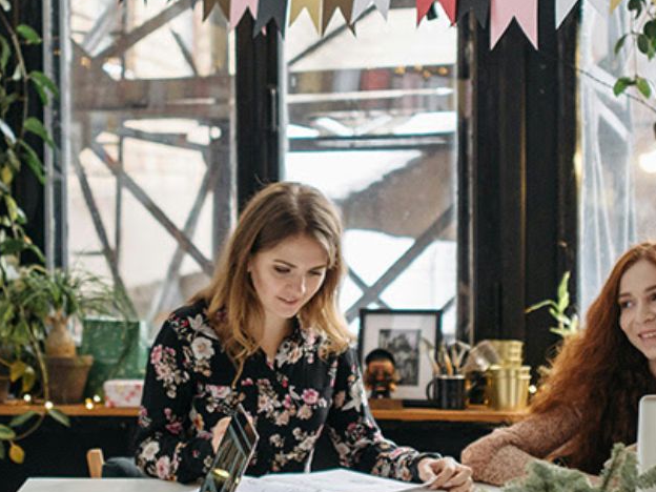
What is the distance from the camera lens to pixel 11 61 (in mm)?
3632

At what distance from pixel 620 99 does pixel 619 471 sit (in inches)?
95.6

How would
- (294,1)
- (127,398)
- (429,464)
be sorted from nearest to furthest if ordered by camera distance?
(429,464) < (294,1) < (127,398)

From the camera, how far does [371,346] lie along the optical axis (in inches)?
142

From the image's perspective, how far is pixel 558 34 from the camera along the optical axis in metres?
3.62

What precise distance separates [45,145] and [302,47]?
2.62 ft

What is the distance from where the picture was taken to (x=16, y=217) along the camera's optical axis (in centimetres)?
349

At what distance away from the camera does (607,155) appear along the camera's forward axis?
369 centimetres

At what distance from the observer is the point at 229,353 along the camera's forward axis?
8.38 feet

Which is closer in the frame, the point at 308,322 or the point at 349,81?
the point at 308,322

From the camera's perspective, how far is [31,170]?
3.66 meters

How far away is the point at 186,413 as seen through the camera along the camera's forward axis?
2.53 m

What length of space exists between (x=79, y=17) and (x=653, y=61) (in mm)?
1657

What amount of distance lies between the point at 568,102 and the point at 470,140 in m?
0.29

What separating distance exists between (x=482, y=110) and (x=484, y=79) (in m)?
0.09

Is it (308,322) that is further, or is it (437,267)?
(437,267)

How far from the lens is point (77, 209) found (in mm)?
3748

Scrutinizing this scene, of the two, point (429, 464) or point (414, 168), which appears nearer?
point (429, 464)

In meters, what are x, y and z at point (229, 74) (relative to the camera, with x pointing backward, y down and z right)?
(-3.74, -0.50, -0.29)

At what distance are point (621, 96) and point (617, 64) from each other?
0.09 meters

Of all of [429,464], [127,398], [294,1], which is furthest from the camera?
[127,398]

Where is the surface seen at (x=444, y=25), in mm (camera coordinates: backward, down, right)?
(-3695, -631, 331)

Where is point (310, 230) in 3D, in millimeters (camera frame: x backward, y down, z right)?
(-2543, -30, -35)
